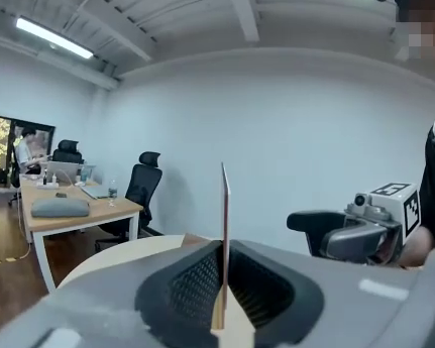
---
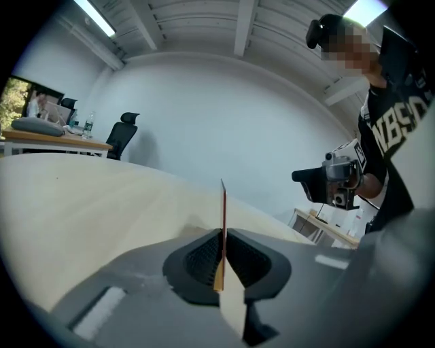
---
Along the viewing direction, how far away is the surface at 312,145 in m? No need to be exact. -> 1.3 m.
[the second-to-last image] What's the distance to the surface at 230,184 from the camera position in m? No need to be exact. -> 1.6 m.
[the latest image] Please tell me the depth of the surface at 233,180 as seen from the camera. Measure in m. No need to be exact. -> 1.3 m.
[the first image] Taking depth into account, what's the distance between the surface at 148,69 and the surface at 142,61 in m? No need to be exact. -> 0.2 m.
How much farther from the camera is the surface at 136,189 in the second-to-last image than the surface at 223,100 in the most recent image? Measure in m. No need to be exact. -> 0.4 m.
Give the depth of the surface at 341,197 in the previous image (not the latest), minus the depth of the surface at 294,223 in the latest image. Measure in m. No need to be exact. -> -0.2 m.
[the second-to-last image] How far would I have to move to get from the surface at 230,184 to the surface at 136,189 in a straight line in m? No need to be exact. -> 1.0 m.
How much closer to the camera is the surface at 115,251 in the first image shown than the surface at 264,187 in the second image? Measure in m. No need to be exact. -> 0.8 m.
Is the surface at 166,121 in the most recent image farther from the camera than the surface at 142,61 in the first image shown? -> Nope.
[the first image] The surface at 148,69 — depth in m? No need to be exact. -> 2.0 m.
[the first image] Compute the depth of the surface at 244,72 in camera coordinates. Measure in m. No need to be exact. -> 1.5 m.
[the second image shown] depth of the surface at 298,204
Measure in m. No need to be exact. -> 1.4 m.
